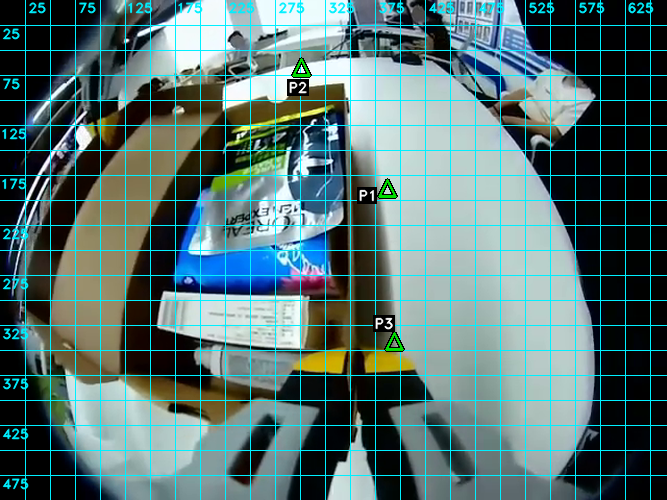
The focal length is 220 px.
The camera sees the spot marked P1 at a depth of 9.0 inches.
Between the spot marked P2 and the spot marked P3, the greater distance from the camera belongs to the spot marked P2.
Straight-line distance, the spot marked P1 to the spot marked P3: 6.1 inches.
